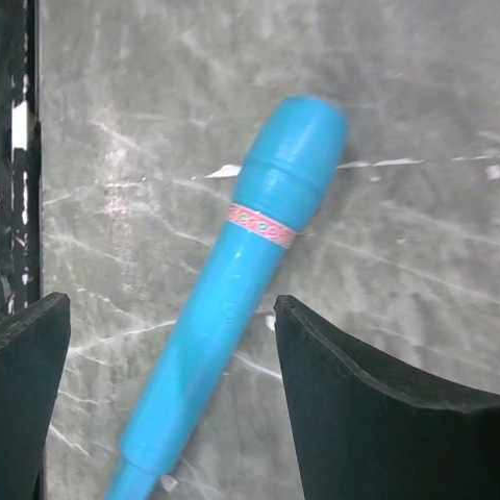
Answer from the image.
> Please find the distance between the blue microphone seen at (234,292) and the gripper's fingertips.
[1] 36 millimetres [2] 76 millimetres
[2]
